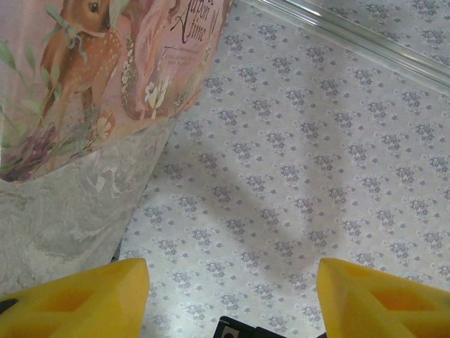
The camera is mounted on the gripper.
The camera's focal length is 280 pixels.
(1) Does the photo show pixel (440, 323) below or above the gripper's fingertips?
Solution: below
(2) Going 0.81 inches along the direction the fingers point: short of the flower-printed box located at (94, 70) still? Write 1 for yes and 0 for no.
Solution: 1
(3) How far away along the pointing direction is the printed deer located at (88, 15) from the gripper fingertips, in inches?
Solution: approximately 1.5 inches
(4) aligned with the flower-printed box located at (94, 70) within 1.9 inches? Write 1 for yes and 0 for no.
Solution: 0
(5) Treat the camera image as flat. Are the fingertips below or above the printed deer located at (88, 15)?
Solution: below
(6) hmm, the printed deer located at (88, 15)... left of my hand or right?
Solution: left
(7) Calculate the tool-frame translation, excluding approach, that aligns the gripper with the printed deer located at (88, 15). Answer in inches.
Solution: left by 2.0 inches and up by 3.1 inches
